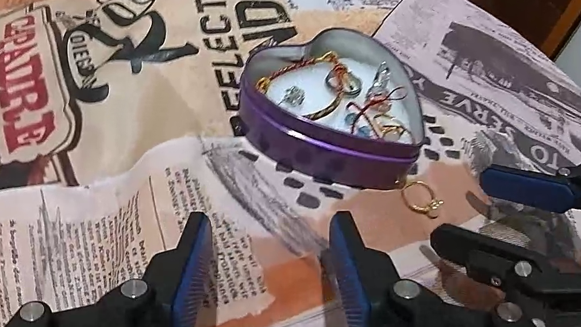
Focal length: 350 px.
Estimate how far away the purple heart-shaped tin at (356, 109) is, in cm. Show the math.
Real size ≈ 9.5 cm
Opposite edges: (240, 87), (423, 122)
Size in the image = √((423 − 240)² + (122 − 87)²) = 186 px
Depth = focal length × real size / size in the image = 350 × 9.5 / 186 = 17.9 cm
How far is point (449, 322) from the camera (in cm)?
6.4
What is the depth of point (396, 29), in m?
0.278
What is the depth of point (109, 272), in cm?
14.1
